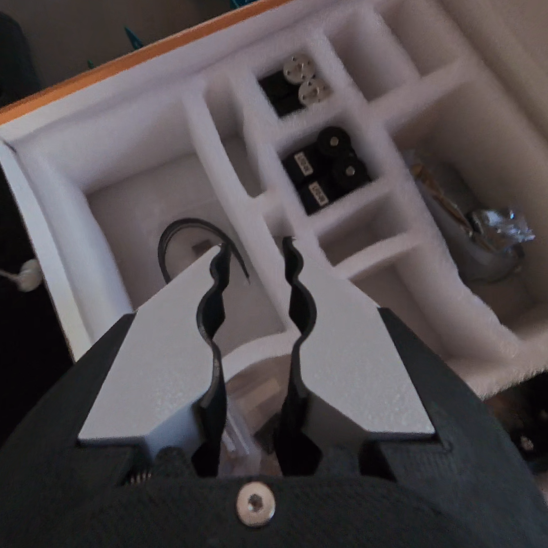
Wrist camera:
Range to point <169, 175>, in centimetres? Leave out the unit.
25
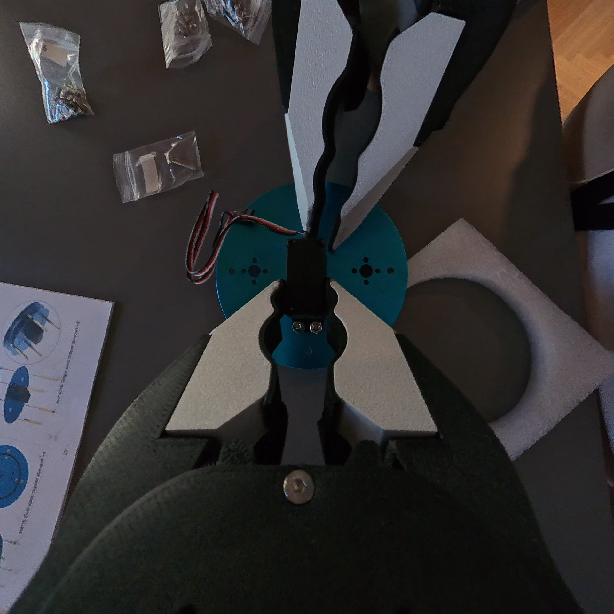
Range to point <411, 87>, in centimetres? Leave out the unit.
11
